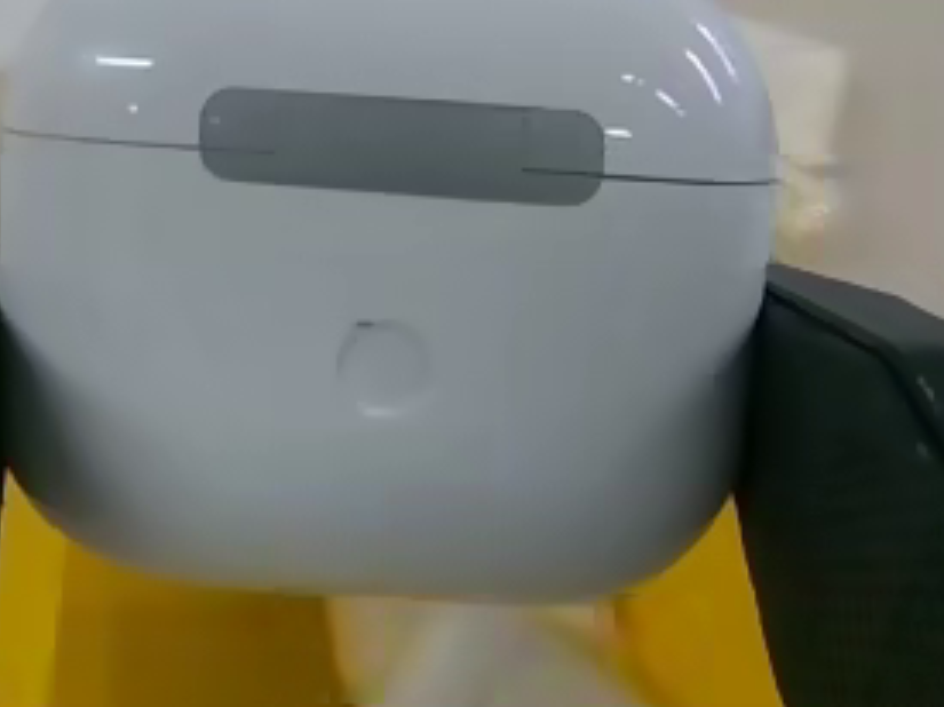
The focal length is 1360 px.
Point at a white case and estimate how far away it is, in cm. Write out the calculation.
Pixel: (386, 241)
Edge pixels: (2, 252), (759, 285)
Size in pixels = sqrt((759 - 2)**2 + (285 - 252)**2) = 758 px
Physical size ~ 5.0 cm
Distance = focal length * physical size / size in pixels = 1360 * 5.0 / 758 = 9.0 cm
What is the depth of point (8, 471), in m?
0.096
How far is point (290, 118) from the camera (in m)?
0.086
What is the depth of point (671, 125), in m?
0.085
